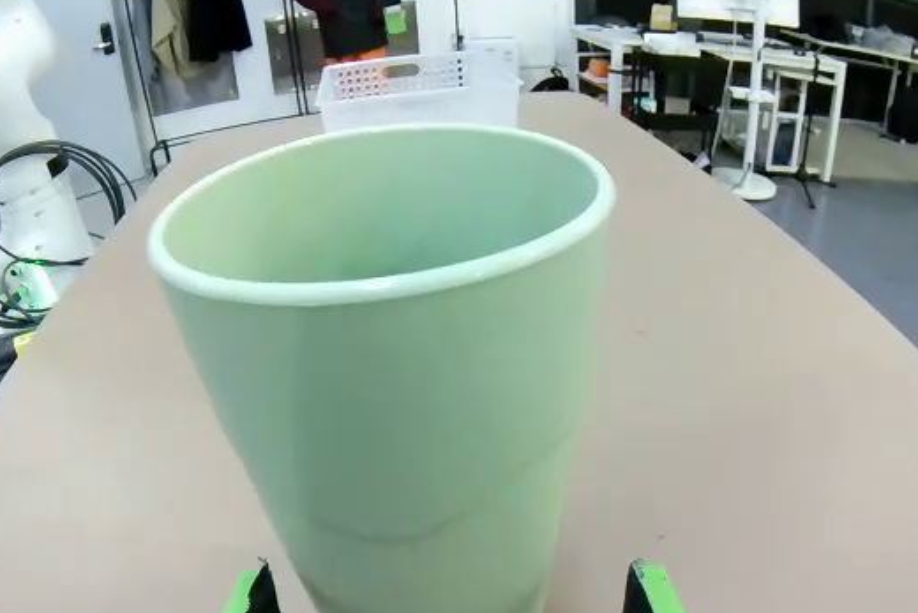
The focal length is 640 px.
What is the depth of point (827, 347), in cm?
33.7
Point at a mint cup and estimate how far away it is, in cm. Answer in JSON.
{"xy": [368, 320], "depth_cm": 8.5}
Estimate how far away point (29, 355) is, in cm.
38.7
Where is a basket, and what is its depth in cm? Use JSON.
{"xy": [474, 99], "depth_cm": 59.9}
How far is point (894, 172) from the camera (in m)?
3.17
